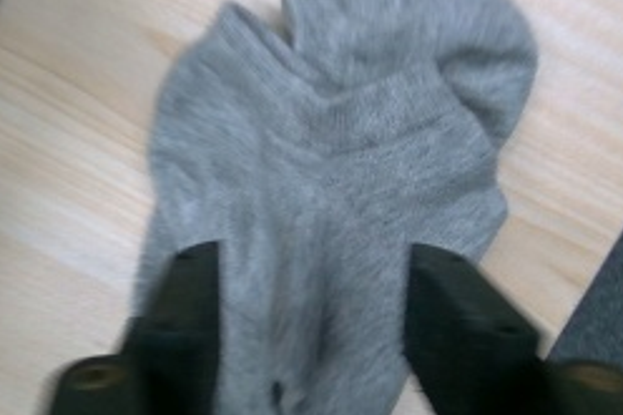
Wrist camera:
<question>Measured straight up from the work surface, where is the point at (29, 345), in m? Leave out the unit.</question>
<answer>0.000</answer>
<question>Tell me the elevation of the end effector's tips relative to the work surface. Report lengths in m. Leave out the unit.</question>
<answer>0.048</answer>
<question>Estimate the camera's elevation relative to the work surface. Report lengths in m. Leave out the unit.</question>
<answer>0.158</answer>
